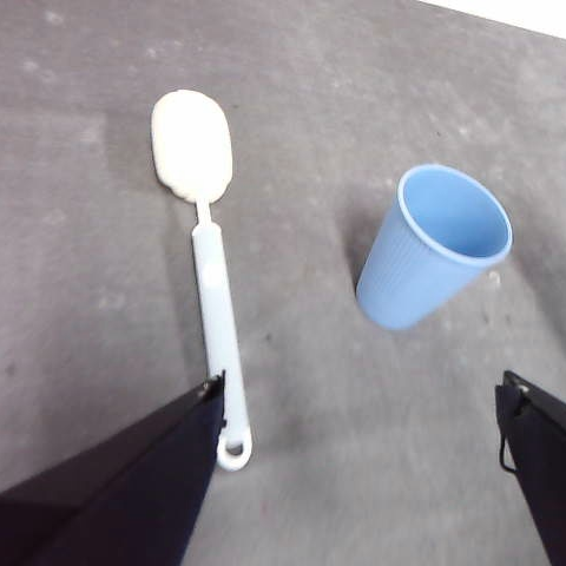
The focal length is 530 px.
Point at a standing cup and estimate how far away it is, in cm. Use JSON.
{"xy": [436, 248], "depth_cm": 31.6}
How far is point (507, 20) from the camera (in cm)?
86.2
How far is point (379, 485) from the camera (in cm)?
33.3
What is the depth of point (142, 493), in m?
0.092
